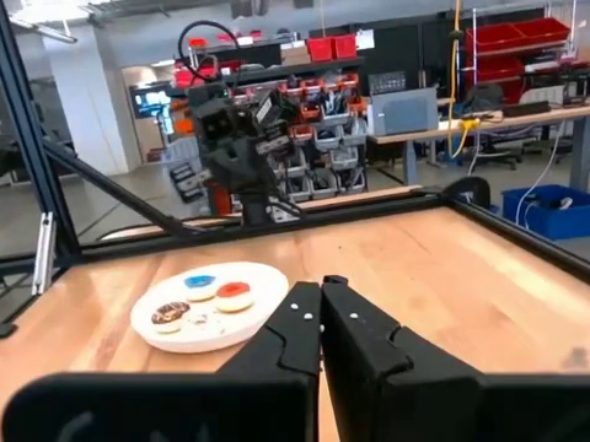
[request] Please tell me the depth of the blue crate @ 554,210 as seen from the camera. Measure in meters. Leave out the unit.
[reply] 2.2
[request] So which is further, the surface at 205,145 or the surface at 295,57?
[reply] surface at 295,57
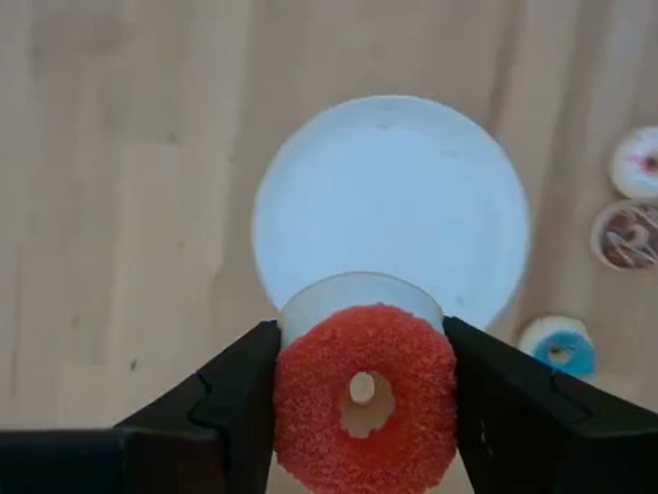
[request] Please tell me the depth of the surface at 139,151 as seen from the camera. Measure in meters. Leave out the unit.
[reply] 0.4
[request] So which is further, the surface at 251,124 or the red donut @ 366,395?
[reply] surface at 251,124
